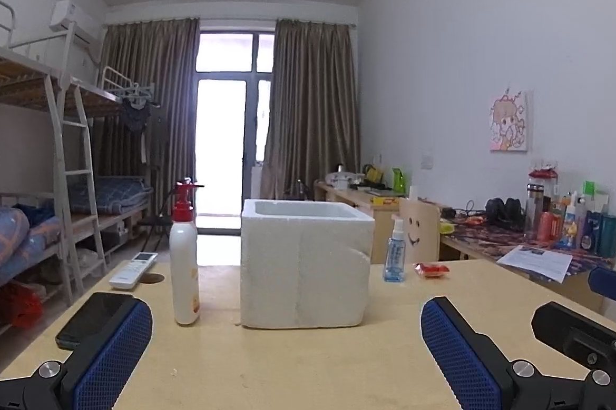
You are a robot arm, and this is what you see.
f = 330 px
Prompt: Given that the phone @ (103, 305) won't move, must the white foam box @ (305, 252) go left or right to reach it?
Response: left

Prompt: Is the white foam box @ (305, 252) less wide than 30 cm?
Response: yes

